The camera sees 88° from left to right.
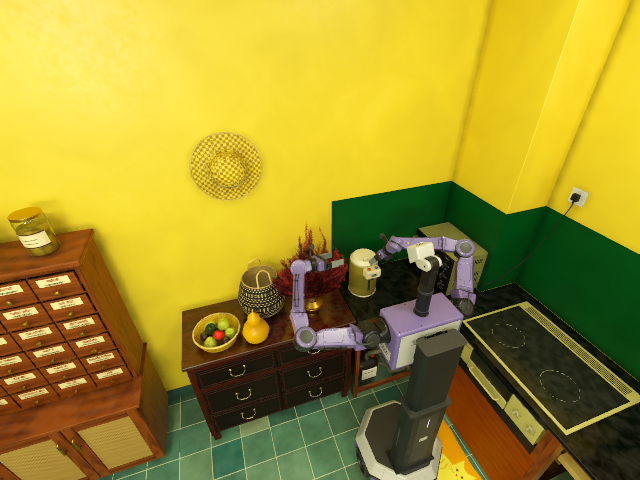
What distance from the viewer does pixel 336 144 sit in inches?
73.13

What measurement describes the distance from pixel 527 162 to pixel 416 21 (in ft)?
2.98

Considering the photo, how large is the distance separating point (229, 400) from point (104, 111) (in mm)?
1704

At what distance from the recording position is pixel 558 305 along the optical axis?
200.3 cm

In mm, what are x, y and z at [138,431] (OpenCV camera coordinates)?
(-1053, 1112, 1929)

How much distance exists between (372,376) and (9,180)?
96.13 inches

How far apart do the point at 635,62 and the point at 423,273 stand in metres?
1.30

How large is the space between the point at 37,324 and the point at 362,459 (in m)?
1.89

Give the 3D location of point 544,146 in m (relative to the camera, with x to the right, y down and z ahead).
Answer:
(1.146, -0.477, 1.696)

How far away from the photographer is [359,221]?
7.206 ft

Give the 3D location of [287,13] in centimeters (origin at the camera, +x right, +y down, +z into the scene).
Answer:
(-14.2, -99.2, 145.6)

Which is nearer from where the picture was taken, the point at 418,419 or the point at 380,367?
the point at 418,419

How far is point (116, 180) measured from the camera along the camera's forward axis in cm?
159.1

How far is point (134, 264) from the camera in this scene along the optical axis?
1849 millimetres

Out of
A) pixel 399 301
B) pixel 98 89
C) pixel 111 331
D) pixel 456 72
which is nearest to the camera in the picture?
pixel 98 89

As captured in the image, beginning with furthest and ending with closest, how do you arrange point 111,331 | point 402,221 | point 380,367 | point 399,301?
1. point 380,367
2. point 402,221
3. point 399,301
4. point 111,331

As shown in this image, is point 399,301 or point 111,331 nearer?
point 111,331

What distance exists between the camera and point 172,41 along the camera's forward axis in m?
1.38

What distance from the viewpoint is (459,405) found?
84.82 inches

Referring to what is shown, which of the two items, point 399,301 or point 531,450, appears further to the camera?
point 399,301

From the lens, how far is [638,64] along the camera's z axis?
1425 mm

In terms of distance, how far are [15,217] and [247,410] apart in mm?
1642

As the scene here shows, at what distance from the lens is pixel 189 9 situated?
1.34m
